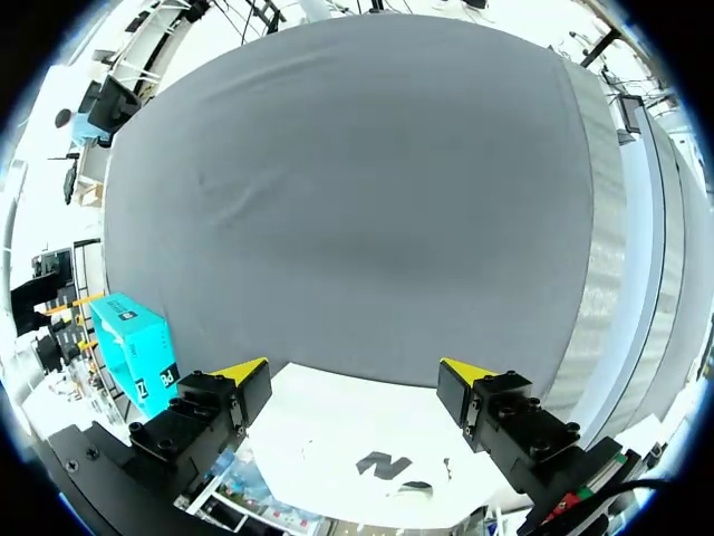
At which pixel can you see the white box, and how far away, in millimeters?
[336, 424], 259 millimeters

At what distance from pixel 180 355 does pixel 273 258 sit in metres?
0.433

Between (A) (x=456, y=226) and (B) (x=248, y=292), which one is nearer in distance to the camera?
(A) (x=456, y=226)

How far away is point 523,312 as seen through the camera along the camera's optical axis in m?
0.281

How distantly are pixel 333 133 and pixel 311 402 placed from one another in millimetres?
380

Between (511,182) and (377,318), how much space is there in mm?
276

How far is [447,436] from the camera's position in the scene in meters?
0.245

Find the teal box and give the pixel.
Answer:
[135,352]

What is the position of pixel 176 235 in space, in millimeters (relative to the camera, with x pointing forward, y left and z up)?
(405, 392, 85)

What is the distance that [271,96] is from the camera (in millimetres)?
308

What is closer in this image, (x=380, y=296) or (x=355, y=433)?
(x=355, y=433)

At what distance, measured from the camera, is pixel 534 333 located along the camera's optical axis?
280mm

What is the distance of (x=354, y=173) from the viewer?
1.001 feet

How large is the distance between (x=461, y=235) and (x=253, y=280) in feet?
1.073

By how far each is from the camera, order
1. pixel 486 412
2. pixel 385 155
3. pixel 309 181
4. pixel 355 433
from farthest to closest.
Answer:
1. pixel 309 181
2. pixel 385 155
3. pixel 355 433
4. pixel 486 412

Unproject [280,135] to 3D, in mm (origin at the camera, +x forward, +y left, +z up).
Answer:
(318, 119, 221)

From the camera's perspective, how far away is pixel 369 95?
27.8cm

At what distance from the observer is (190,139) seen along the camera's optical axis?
36.2 cm

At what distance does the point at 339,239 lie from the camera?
32.5cm
